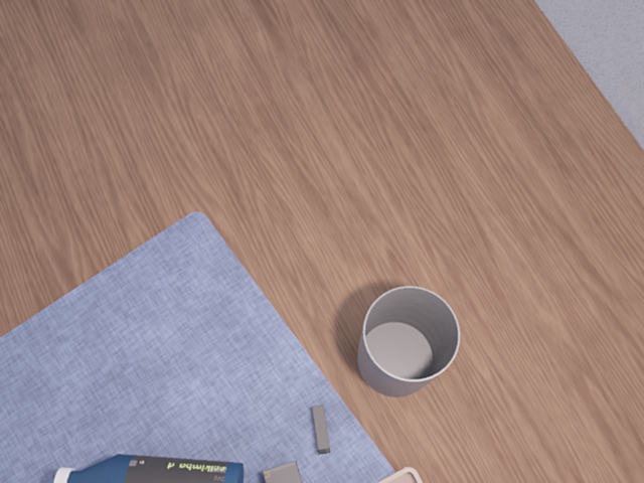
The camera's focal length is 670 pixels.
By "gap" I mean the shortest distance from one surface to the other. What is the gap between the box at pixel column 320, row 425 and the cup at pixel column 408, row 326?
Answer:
59 mm.
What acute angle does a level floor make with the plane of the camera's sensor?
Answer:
20 deg.
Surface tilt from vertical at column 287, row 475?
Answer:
90 deg.
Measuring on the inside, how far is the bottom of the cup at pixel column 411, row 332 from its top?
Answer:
150 mm.
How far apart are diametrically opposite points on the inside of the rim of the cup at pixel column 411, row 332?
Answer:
96 mm.
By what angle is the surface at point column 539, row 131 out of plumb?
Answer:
90 deg.
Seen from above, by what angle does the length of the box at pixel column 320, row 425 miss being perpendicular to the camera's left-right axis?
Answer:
9 deg.
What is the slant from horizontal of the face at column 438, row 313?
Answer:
90 deg.
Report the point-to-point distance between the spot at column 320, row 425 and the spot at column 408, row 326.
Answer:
164 mm.
